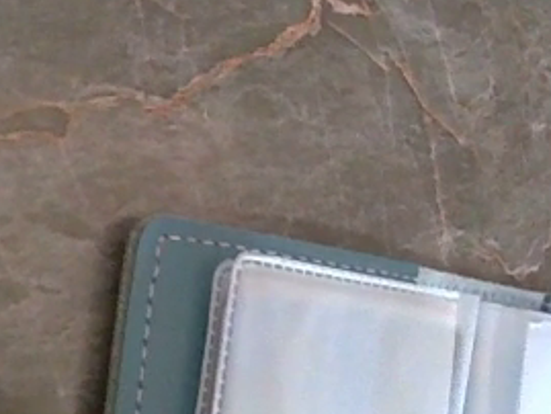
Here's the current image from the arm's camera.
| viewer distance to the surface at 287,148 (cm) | 13.8 |
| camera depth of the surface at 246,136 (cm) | 13.2 |
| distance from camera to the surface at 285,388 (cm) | 12.4 |
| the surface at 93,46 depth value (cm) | 11.4 |
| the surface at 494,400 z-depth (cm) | 15.9 |
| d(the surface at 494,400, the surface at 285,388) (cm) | 5.4 |
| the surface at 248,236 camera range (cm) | 12.5 |
